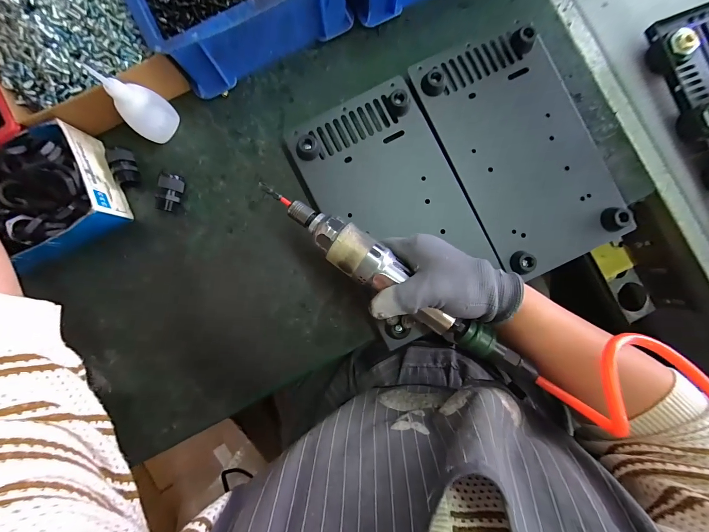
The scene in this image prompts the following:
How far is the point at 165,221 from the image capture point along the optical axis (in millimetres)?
345

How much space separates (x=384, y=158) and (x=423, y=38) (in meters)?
0.148

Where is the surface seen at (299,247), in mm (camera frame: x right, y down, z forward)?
(-62, -21, 340)

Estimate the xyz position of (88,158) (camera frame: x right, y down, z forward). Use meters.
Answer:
(-0.277, -0.112, 0.311)

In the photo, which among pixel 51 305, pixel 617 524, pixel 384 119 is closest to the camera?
pixel 617 524

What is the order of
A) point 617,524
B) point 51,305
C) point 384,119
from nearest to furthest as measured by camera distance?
point 617,524 < point 51,305 < point 384,119

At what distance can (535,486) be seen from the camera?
195 millimetres

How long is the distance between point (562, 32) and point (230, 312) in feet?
1.645

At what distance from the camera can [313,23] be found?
0.323 m

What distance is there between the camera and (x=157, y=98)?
309 mm

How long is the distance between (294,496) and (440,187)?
30.0cm

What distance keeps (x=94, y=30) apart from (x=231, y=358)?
352 millimetres

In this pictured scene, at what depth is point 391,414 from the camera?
28.5 cm

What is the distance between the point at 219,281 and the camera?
0.343 meters

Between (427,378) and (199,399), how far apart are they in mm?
271

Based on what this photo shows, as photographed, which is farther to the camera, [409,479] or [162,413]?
[162,413]

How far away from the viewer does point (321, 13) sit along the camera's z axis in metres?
0.311

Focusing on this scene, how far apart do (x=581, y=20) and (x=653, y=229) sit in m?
0.260

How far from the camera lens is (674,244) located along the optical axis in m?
0.354

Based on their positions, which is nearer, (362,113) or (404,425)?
(404,425)

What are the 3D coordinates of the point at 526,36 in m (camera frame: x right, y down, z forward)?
(0.184, -0.245, 0.319)

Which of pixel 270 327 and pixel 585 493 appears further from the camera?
pixel 270 327

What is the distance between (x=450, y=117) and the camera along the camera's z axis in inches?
13.04
